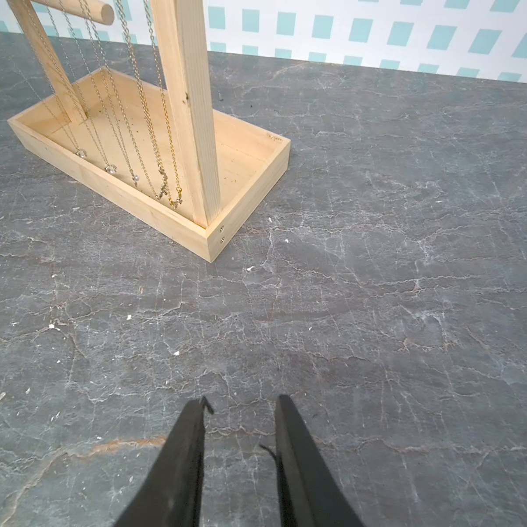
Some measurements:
(1) What is the Euclidean distance from the gripper fingertips to the pale wooden jewelry display stand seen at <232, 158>? Answer in a sentence.
Solution: The pale wooden jewelry display stand is located 12.4 inches from the end effector's fingertips.
(2) How far must the jaws travel forward to reach the level of the post seen at <197, 163>? Answer in a sentence.
Solution: Counting only the direction the gripper points, the post seen at <197, 163> is ahead of the jaw tips by 6.3 inches.
(3) Measure the sideways offset of the post seen at <197, 163> from the jaws. Answer in a sentence.
Solution: Measured left/right from the fingertips, the post seen at <197, 163> sits 1.3 inches to the left.
